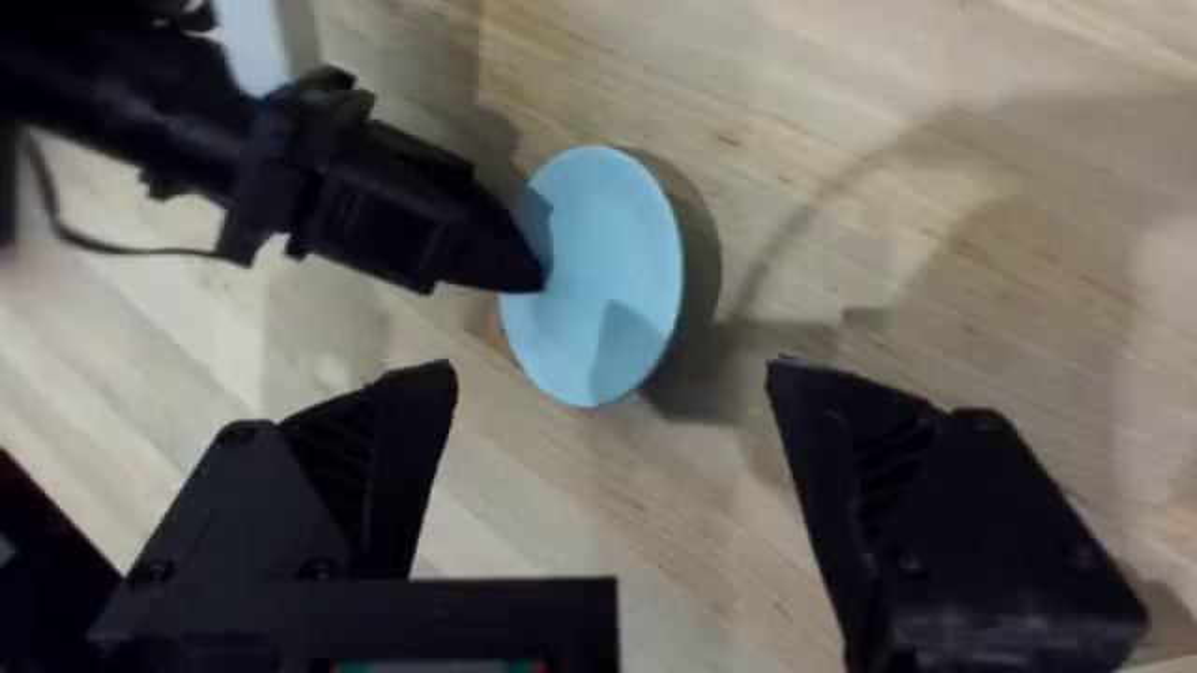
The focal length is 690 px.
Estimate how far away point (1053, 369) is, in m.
0.248
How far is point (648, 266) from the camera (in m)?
0.287
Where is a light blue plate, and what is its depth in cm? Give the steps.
Pixel: (588, 329)
Edge pixels: (572, 405), (616, 150)
Apparent size = √((616 - 572)² + (405 - 150)²) = 259 px
Actual size ≈ 11.5 cm
Distance from the camera = focal length × actual size / apparent size = 690 × 11.5 / 259 = 30.6 cm
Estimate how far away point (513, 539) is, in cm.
36.9
